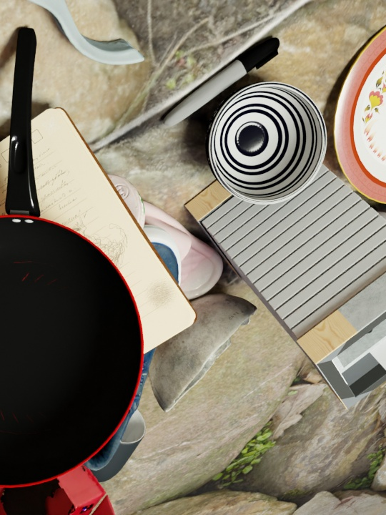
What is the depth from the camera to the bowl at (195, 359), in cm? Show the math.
Opposite edges: (246, 299), (159, 405)
True size across the view ≈ 17.6 cm
Apparent size = √((246 − 159)² + (405 − 299)²) = 137 px
Focal length ≈ 660 px
Distance = focal length × true size ÷ apparent size = 660 × 17.6 ÷ 137 = 84.8 cm
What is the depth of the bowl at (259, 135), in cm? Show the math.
Opposite edges: (266, 82), (266, 204)
True size across the view ≈ 12.6 cm
Apparent size = 204 − 82 = 122 px
Distance = focal length × true size ÷ apparent size = 660 × 12.6 ÷ 122 = 68.2 cm
